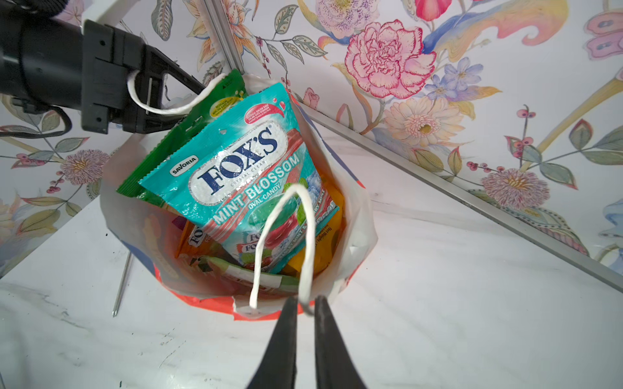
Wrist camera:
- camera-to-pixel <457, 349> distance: 318 millimetres
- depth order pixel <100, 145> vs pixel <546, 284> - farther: pixel <100, 145>
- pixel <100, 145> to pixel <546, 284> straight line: 908 millimetres
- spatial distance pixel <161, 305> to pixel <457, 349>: 481 millimetres
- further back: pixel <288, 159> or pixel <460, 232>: pixel <460, 232>
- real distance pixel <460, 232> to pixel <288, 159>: 366 millimetres
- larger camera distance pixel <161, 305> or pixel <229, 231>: pixel <161, 305>
